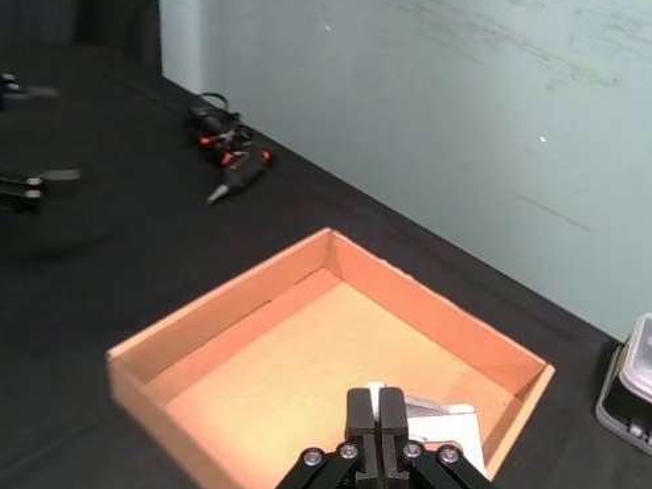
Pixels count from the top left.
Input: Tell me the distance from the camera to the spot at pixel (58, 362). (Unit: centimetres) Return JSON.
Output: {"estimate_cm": 33.2}
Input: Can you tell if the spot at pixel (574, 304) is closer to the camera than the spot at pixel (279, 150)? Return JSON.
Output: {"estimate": false}
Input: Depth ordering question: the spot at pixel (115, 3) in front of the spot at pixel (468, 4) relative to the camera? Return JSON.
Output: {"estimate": false}
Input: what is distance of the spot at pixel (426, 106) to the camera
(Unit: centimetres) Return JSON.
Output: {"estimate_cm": 78.9}
